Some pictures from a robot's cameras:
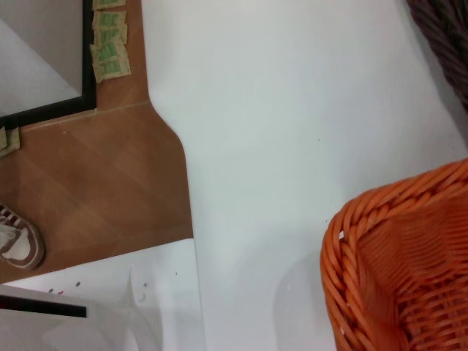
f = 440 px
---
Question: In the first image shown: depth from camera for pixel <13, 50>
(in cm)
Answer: 114 cm

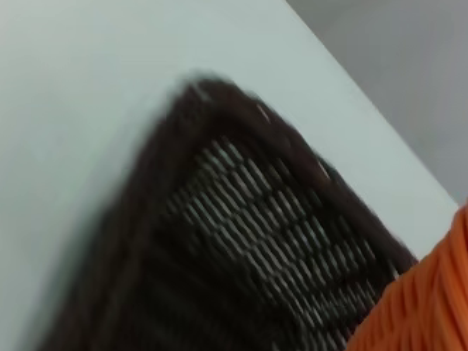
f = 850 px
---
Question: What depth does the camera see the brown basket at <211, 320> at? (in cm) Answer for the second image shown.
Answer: 46 cm

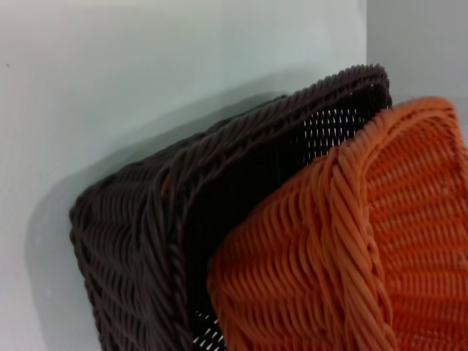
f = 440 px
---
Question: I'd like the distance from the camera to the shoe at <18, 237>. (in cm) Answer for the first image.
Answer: 124 cm

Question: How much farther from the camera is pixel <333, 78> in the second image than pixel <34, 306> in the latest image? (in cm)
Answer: 40 cm

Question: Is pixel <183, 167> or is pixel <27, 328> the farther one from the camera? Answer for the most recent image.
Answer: pixel <27, 328>

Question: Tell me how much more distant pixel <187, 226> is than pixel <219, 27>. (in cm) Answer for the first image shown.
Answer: 81 cm

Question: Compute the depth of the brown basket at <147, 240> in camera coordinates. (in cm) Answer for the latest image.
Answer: 18 cm

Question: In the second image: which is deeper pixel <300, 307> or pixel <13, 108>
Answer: pixel <300, 307>

